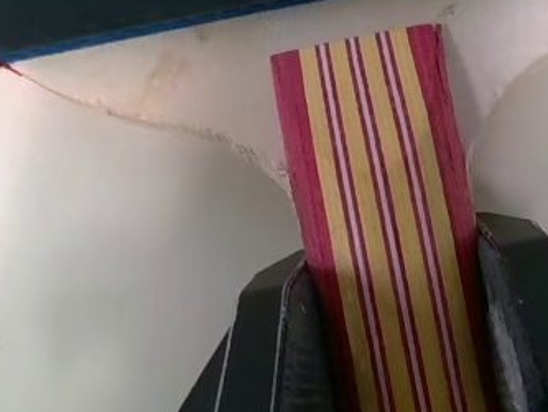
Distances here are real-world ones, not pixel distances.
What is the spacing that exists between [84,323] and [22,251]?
0.060 feet

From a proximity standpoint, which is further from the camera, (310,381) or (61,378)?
(61,378)

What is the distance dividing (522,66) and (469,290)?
36 mm

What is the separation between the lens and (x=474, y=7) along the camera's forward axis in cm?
9.4

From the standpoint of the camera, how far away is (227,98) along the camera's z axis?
0.331 feet

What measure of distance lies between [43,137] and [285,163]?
2.06 inches

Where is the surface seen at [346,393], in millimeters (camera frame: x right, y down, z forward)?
(10, 25, 86)

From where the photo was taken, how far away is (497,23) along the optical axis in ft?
0.31

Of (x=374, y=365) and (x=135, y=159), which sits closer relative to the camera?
(x=374, y=365)

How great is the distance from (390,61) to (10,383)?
0.295 ft

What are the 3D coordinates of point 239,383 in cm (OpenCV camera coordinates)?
(-0.4, 1.9, 6.8)

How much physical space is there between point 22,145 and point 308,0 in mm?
63

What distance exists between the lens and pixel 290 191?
0.316 ft

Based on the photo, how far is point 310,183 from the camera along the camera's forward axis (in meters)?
0.09

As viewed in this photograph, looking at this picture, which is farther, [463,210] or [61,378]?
[61,378]

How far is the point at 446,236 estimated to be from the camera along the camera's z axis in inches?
3.29

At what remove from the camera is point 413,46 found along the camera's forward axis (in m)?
0.09

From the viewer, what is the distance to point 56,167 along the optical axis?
0.12m

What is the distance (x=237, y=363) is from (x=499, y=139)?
58 mm

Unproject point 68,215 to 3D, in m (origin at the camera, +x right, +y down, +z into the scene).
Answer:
(-0.038, 0.002, 0.123)

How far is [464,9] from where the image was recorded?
94 millimetres
